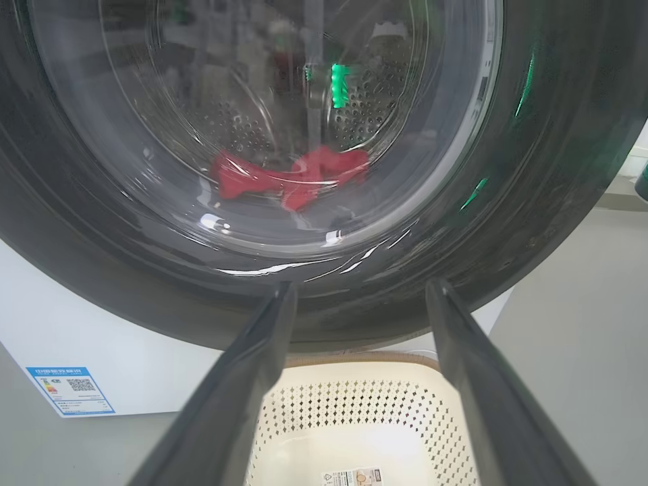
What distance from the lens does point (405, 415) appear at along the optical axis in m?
0.461

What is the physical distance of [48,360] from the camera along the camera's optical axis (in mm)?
389

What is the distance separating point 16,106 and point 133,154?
3.17 inches

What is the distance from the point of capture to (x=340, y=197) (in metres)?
0.347

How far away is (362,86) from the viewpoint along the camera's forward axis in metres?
0.304

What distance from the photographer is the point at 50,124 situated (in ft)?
0.812

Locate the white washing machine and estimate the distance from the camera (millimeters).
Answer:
(29, 317), 348 millimeters

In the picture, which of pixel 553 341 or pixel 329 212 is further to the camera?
pixel 553 341

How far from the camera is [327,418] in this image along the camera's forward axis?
46.2cm

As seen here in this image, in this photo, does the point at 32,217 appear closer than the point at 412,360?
Yes

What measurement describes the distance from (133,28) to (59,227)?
168 millimetres

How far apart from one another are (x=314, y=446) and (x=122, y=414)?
26.0cm

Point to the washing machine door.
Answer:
[535, 202]

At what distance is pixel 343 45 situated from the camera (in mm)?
283

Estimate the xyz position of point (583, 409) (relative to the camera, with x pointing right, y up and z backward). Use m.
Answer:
(0.433, -0.280, -0.502)

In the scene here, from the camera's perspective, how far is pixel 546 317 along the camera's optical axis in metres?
0.673

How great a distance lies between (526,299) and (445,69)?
0.644 meters

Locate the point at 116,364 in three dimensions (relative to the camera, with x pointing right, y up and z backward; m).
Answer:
(-0.237, -0.140, -0.402)

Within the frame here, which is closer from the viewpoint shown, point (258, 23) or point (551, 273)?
point (258, 23)

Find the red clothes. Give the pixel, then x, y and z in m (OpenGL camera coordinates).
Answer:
(292, 175), at (-0.032, 0.071, -0.354)
